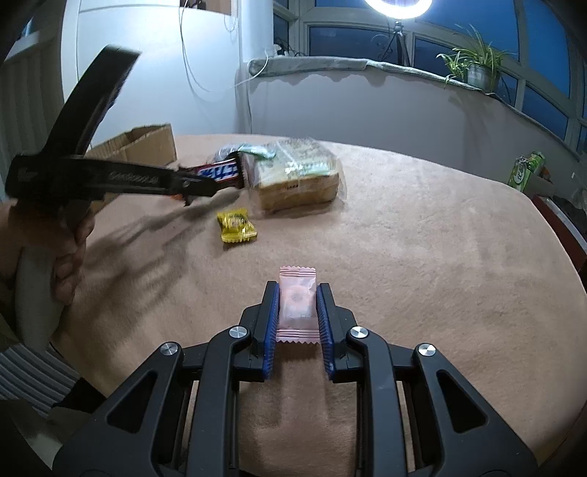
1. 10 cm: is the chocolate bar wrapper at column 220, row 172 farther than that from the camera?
Yes.
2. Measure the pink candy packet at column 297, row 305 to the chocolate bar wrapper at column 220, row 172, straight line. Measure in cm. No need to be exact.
Around 16 cm.
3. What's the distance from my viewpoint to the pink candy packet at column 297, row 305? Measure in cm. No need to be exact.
Around 12 cm.
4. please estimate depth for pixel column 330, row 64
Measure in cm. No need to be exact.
Around 59 cm.
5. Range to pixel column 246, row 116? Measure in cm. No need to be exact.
Around 79 cm.
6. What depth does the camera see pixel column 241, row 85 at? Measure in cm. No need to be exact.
Around 71 cm.
